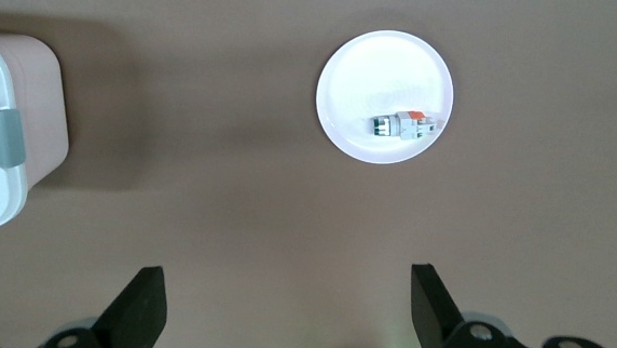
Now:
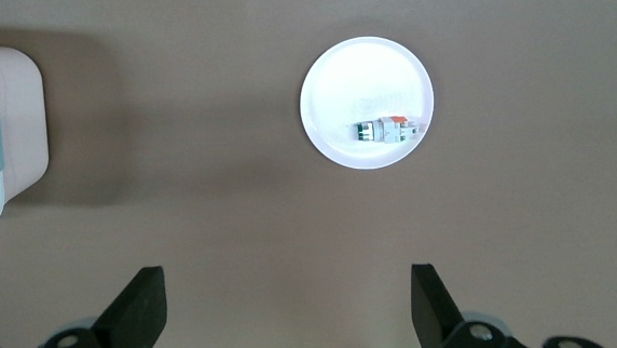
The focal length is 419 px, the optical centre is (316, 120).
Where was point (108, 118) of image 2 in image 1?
[125, 106]
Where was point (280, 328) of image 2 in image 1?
[292, 310]
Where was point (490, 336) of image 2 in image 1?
on the gripper
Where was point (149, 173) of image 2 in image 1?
[166, 160]
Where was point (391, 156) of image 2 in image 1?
[406, 151]
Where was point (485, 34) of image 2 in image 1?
[511, 28]
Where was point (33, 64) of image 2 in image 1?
[51, 51]
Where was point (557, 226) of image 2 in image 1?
[572, 224]
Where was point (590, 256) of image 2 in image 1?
[604, 255]
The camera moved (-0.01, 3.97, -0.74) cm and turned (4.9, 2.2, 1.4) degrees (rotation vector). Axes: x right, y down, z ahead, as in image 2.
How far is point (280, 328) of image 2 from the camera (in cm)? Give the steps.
Match in image 1: (292, 310)
Lens distortion: small
Without the rotation = (292, 310) rotated by (-4.9, -2.2, -1.4) degrees = (280, 356)
Parallax in y = 356 - 328 = 28 px
Pixels from centre = 356 - 120 = 236 px
Depth = (focal length * move down - pixels from centre * move ahead) / parallax = (419 * 3.97 - 236 * (-0.74)) / 28 = (1663.43 - (-174.64)) / 28 = 1838.07 / 28 = 65.6 cm
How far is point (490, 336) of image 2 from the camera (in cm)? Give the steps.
Match in image 1: it moves with the camera, so can't triangulate
Depth by eye ~ 10.1 cm
